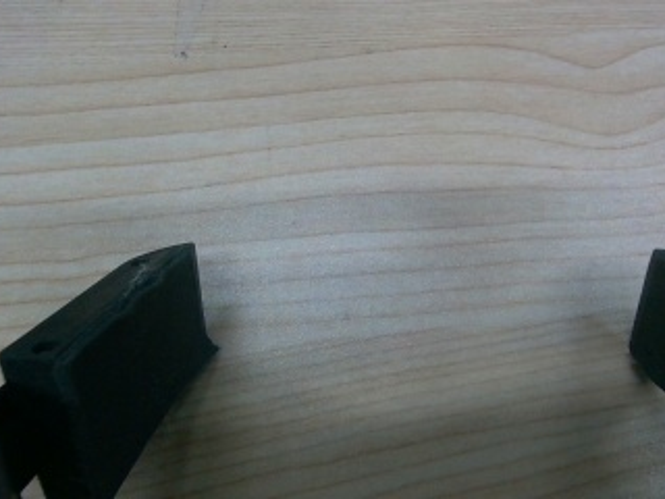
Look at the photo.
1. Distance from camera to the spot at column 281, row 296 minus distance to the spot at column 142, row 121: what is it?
-2.4 centimetres
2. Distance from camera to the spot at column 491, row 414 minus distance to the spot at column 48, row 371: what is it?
3.2 centimetres
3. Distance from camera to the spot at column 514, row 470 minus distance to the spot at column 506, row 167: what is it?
-2.9 centimetres
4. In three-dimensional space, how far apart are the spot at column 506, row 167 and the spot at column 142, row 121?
9.8 centimetres
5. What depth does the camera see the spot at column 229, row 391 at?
9.6 centimetres
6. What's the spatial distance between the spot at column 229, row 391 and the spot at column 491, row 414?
5.4 centimetres
